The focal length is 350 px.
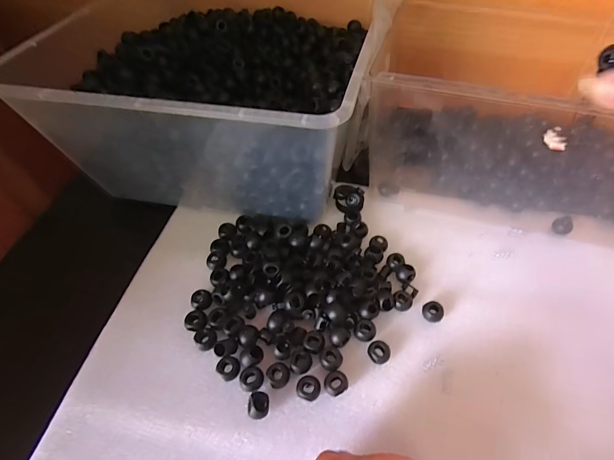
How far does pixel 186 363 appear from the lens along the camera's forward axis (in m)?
0.287

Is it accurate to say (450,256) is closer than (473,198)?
Yes

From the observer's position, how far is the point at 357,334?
286 millimetres

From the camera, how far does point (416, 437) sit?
246 mm

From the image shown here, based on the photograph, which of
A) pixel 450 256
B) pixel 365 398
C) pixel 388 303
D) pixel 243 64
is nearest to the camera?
pixel 365 398

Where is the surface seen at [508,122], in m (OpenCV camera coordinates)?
(0.250, -0.134, 0.416)

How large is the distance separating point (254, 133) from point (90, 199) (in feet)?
0.741

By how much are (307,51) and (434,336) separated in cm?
35.6

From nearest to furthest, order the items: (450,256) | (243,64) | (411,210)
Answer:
(450,256) → (411,210) → (243,64)

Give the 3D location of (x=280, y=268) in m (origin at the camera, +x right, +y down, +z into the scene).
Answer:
(-0.021, 0.033, 0.306)

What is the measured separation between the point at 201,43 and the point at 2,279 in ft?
1.021

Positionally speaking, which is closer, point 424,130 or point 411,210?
point 411,210

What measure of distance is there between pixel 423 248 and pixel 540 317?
0.115 m

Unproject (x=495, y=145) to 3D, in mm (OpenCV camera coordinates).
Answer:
(224, -101, 400)

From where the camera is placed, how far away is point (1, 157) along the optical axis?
419 mm

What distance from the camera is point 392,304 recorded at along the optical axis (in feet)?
0.970

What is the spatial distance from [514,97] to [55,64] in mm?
389

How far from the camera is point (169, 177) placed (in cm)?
33.9

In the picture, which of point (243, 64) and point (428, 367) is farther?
point (243, 64)

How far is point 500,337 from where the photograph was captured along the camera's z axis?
0.920ft

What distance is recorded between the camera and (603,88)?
19.0 centimetres

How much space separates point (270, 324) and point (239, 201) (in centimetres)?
12.3

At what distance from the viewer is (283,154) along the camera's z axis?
0.278 metres
